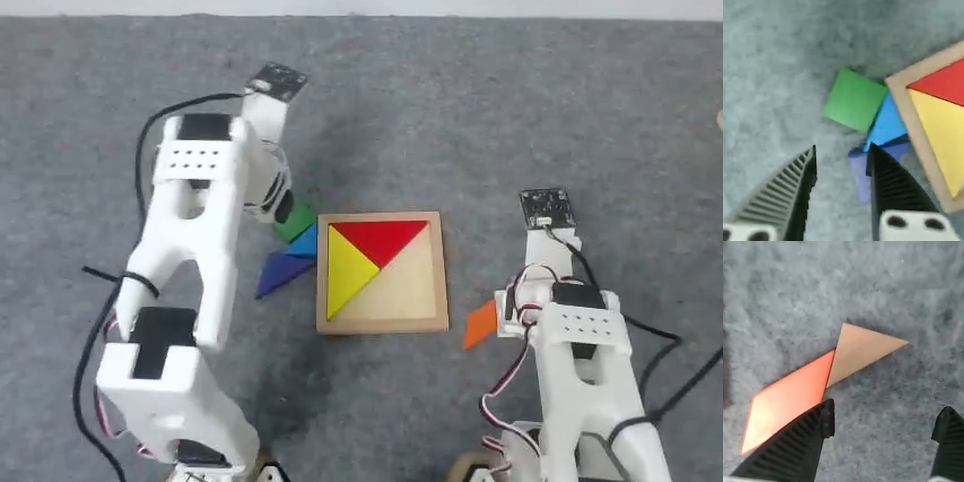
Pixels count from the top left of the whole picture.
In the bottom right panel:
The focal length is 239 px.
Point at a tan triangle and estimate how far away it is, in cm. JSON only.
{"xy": [859, 350], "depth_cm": 12.1}
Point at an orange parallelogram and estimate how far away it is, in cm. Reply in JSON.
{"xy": [787, 400], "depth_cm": 12.4}
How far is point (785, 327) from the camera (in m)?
0.13
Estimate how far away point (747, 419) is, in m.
0.13
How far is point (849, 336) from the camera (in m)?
0.12
